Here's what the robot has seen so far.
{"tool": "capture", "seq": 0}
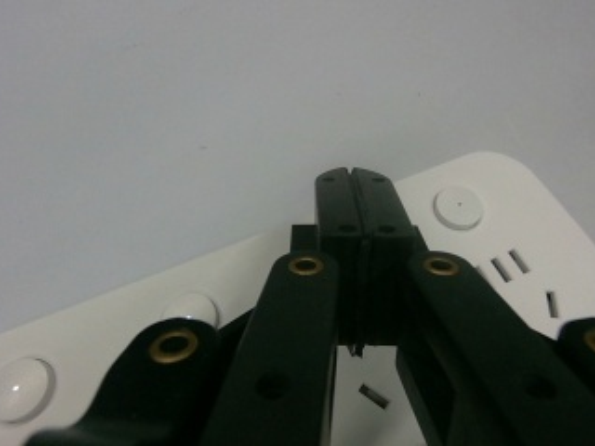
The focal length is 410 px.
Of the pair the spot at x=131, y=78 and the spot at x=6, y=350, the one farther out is the spot at x=131, y=78.
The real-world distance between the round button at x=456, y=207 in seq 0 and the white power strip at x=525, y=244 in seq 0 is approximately 23 millimeters.
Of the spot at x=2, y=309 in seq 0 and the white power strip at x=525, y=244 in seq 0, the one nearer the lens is the white power strip at x=525, y=244 in seq 0.
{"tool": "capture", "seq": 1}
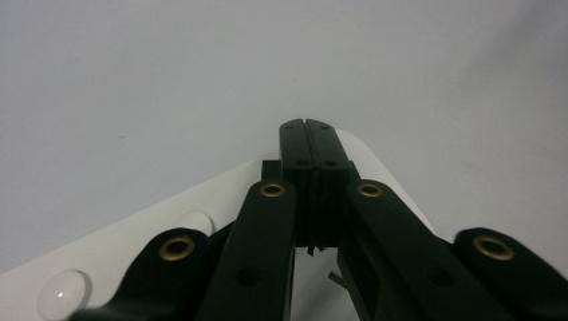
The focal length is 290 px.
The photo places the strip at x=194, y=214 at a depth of 102 millimeters.
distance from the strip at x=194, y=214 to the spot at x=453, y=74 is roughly 171 millimeters
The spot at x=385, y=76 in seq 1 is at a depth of 177 millimeters.
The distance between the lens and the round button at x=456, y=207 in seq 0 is 121 millimeters.
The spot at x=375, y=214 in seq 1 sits 68 millimeters from the camera.
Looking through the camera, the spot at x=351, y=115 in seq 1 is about 163 millimeters away.
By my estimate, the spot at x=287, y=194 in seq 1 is 75 millimeters from the camera.
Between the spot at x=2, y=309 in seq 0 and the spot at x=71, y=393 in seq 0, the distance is 63 millimeters.
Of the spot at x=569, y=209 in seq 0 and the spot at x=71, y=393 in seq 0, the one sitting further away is the spot at x=569, y=209 in seq 0.
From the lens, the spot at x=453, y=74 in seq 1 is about 177 millimeters away.
